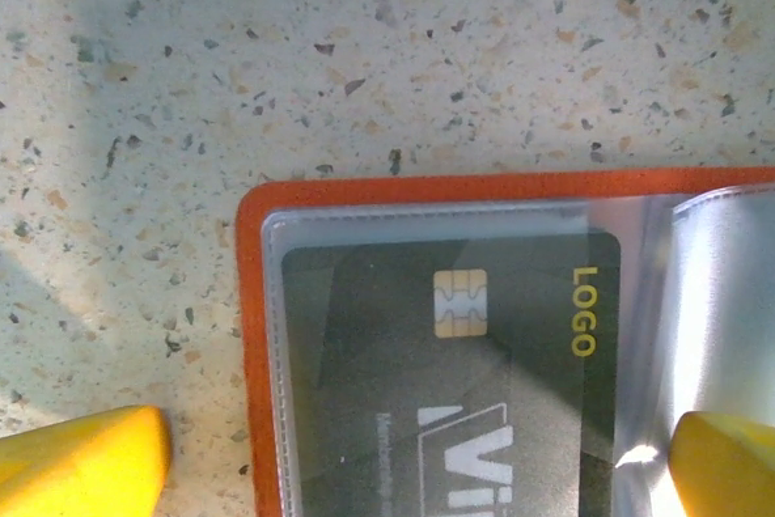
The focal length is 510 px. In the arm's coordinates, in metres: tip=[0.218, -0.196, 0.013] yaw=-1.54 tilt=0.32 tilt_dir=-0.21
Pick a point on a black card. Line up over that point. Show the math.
Black card: at (453, 361)
Where the gripper would land: (417, 437)
Error right in the picture ~ 0.006 m
Error up in the picture ~ 0.017 m
Picture right, in the arm's axes = (cos(yaw), sin(yaw)) = (cos(-1.54), sin(-1.54)) = (0.031, -1.000)
Picture up, in the arm's axes = (-sin(yaw), cos(yaw)) = (1.000, 0.031)
Move = error right * picture right + error up * picture up = 0.006 * (0.031, -1.000) + 0.017 * (1.000, 0.031) = (0.017, -0.005) m
Target = tip + move = (0.218, -0.196) + (0.017, -0.005) = (0.235, -0.201) m
Distance to move = sqrt(0.017**2 + (-0.005)**2) = 0.018 m
Lined up already (within 0.02 m)? 0.018 < 0.02, so yes
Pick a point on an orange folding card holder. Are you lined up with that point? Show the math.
Orange folding card holder: at (275, 195)
Where the gripper would land: (417, 437)
Error right in the picture ~ -0.025 m
Error up in the picture ~ 0.044 m
Picture right, in the arm's axes = (cos(yaw), sin(yaw)) = (cos(-1.54), sin(-1.54)) = (0.031, -1.000)
Picture up, in the arm's axes = (-sin(yaw), cos(yaw)) = (1.000, 0.031)
Move = error right * picture right + error up * picture up = -0.025 * (0.031, -1.000) + 0.044 * (1.000, 0.031) = (0.043, 0.026) m
Target = tip + move = (0.218, -0.196) + (0.043, 0.026) = (0.261, -0.170) m
Distance to move = sqrt(0.043**2 + 0.026**2) = 0.050 m
Lined up (within 0.02 m)? 0.050 >= 0.02, so no
